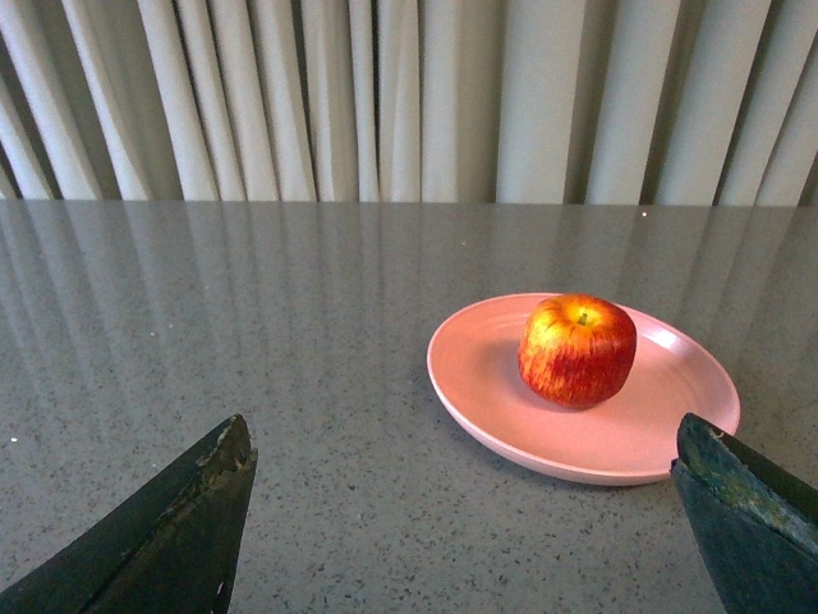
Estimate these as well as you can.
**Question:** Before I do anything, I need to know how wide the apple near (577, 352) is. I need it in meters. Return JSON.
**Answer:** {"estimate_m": 0.067}

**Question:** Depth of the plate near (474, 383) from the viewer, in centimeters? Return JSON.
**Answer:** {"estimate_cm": 35.0}

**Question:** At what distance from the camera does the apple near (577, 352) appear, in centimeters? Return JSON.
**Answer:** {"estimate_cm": 29.4}

